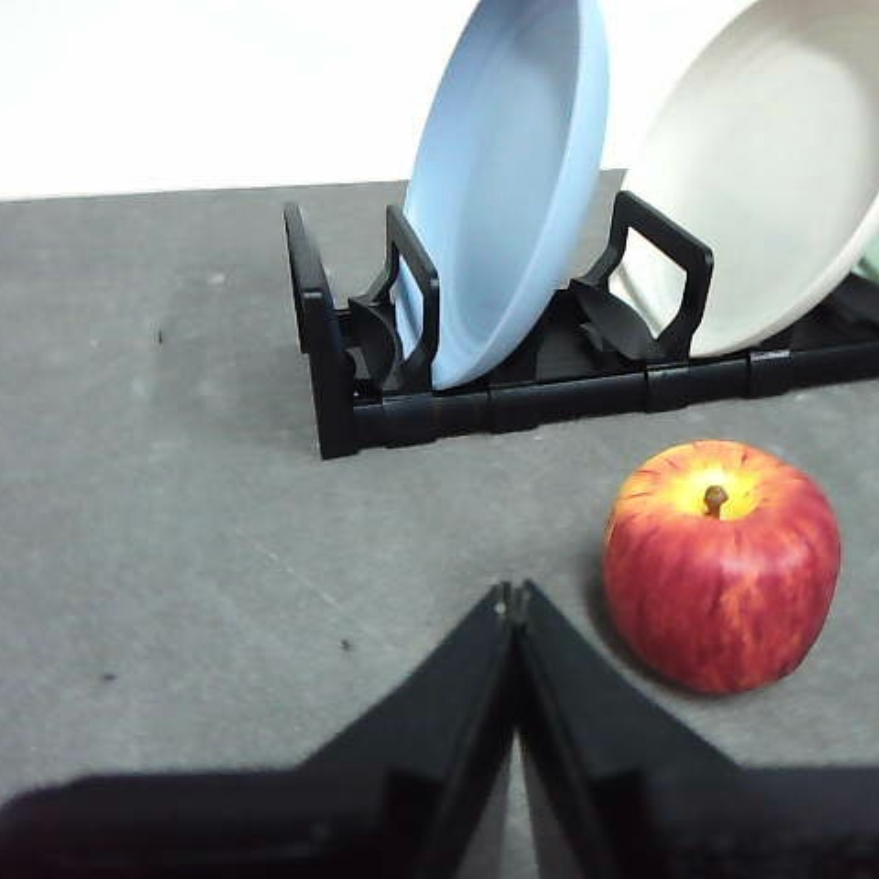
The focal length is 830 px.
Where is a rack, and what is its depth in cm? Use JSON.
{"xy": [592, 361], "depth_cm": 44.6}
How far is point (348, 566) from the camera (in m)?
0.316
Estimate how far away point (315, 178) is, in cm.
72.5
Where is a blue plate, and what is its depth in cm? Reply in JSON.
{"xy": [510, 151], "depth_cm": 41.3}
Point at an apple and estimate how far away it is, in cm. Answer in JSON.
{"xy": [722, 563], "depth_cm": 23.4}
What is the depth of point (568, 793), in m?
0.081
